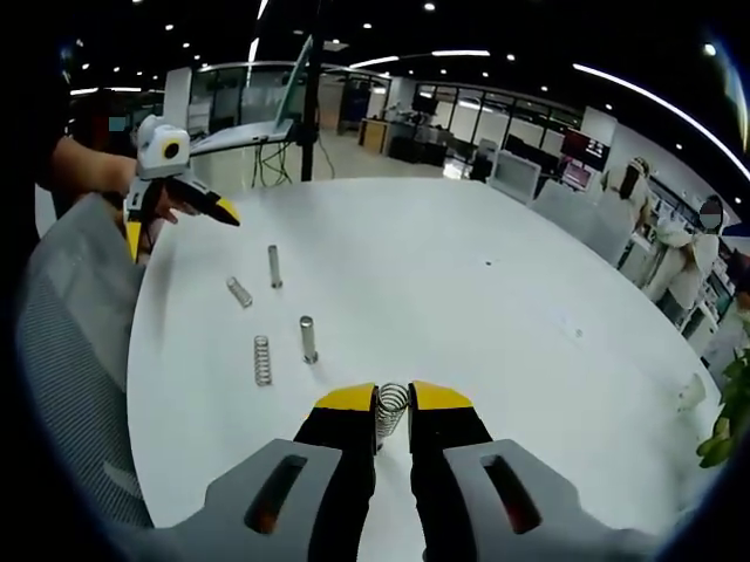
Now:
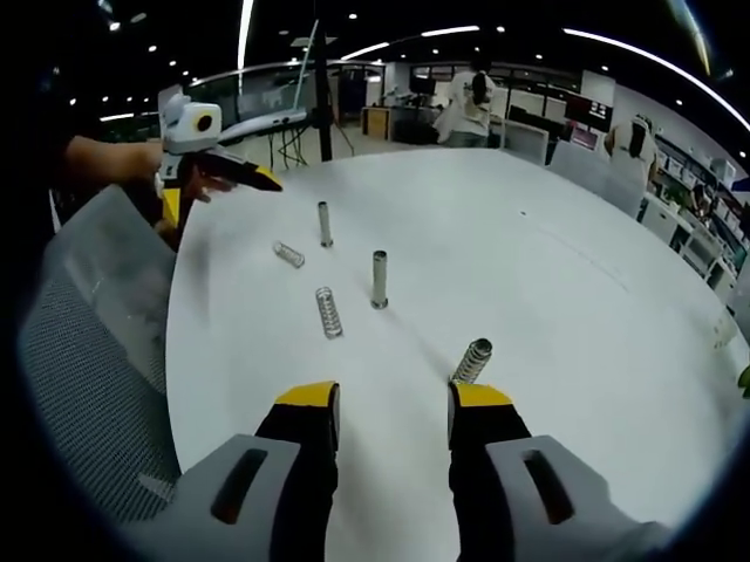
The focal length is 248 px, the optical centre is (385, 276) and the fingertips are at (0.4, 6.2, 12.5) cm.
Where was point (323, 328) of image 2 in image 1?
[255, 374]
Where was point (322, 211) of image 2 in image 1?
[272, 254]
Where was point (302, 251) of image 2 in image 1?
[251, 291]
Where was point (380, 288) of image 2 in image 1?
[308, 347]
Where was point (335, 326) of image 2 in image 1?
[267, 374]
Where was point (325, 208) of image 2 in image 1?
[275, 252]
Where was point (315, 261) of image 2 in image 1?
[261, 304]
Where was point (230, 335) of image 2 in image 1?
[179, 366]
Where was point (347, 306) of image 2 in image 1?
[281, 355]
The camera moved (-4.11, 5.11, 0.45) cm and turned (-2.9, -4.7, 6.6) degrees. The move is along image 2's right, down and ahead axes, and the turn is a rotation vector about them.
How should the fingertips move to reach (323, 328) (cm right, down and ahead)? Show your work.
Same point in image 1: (255, 374)
Lens distortion: too large to triangulate
Depth by eye ≈ 20.8 cm
Right of the camera ≈ -5.4 cm
Down from the camera ≈ 4.5 cm
Offset = (right, down, depth) - fingertips = (-5.4, 4.5, 20.8) - (0.4, 6.2, 12.5) = (-5.8, -1.7, 8.3) cm
Between the fingers? no
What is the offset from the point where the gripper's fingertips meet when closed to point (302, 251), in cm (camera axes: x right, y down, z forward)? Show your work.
Same point in image 1: (251, 291)
Lens distortion: too large to triangulate
Depth by eye ≈ 30.2 cm
Right of the camera ≈ -10.5 cm
Down from the camera ≈ -3.3 cm
Offset = (right, down, depth) - fingertips = (-10.5, -3.3, 30.2) - (0.4, 6.2, 12.5) = (-10.9, -9.5, 17.7) cm
Between the fingers? no
